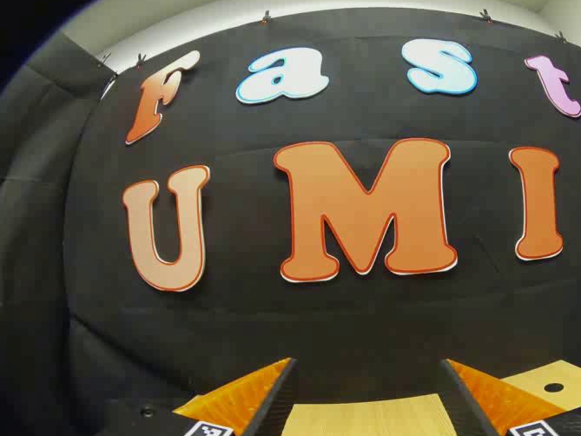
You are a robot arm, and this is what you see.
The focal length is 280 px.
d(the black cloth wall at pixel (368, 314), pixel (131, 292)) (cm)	25.6
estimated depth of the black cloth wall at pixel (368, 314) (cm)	21.1
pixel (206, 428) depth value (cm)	6.4
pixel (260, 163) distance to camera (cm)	25.2
